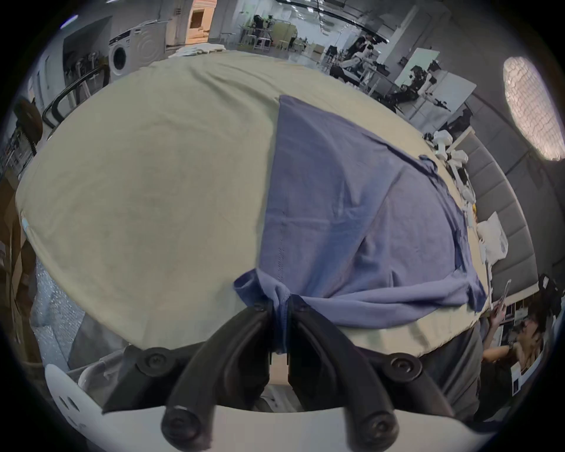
the depth at the spot at pixel (136, 255)? Answer in a sentence. I'd estimate 10.4 cm.
How far from the camera would you say the spot at pixel (393, 235) is? Tell me briefly. Roughly 19.8 cm.
How far does the camera sit from the spot at pixel (341, 168)? Answer in a sentence. The spot at pixel (341, 168) sits about 20.6 cm away.
what is distance between the spot at pixel (360, 148) and the spot at pixel (136, 255)
Tell me briefly. Roughly 34.5 cm.
Which is nearest the camera out of the spot at pixel (387, 278) and the spot at pixel (360, 148)? Tell me briefly. Should be the spot at pixel (387, 278).
Which is nearer in depth, the spot at pixel (394, 133) or the spot at pixel (156, 148)? Tell me briefly. The spot at pixel (156, 148), I think.
Compute the norm of the vector from the spot at pixel (393, 235) to the spot at pixel (387, 278). Tell me briefly. Roughly 7.1 cm.
